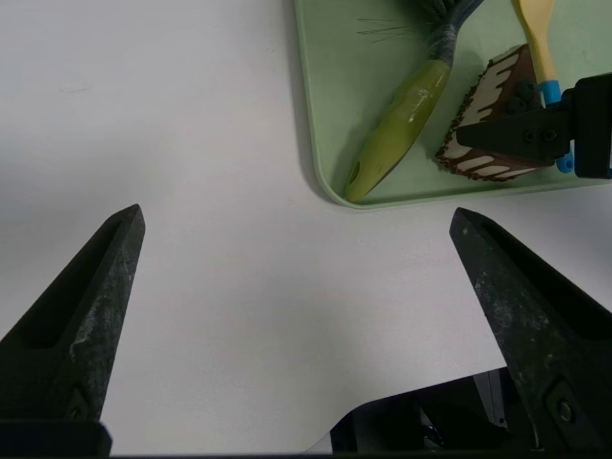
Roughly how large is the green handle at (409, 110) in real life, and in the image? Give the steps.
True size ≈ 11.7 cm
Edges: (352, 201), (440, 61)
Size in pixels = √((440 - 352)² + (201 - 61)²) = 165 px
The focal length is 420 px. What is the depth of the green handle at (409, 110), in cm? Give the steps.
Depth = focal length · true size / size in pixels = 420 · 11.7 / 165 = 29.8 cm
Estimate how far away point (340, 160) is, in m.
0.300
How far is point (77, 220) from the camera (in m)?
0.256
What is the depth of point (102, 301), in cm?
9.0
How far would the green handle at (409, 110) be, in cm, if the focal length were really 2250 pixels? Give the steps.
Depth = focal length · true size / size in pixels = 2250 · 11.7 / 165 = 159.5 cm
